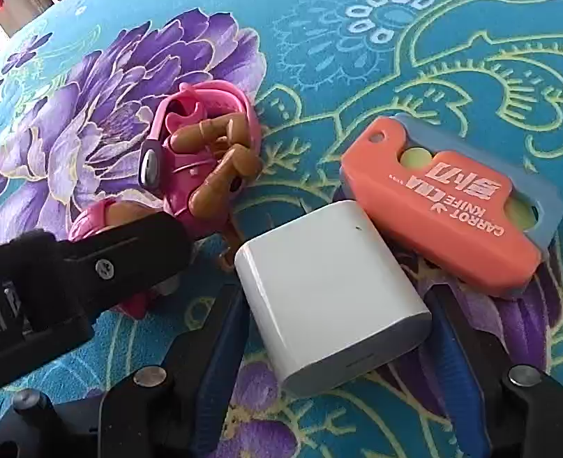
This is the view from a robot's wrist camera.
Operator: Are the camera and point x=184, y=399 separated by more than 4 centimetres? Reply YES or NO.
Robot: YES
Operator: Compare point x=503, y=119 with point x=136, y=257: which one is closer to the camera?
Robot: point x=136, y=257
Operator: If you stretched a string from point x=184, y=399 straight to point x=203, y=74, how long would it be? I need it in cm.
Robot: approx. 18.0 centimetres
Operator: Camera-to-point x=329, y=171 range? I need it in cm.
Robot: approx. 15.4 centimetres
Operator: From the camera, how far is point x=203, y=74? I need it in cm.
Robot: approx. 21.4 centimetres
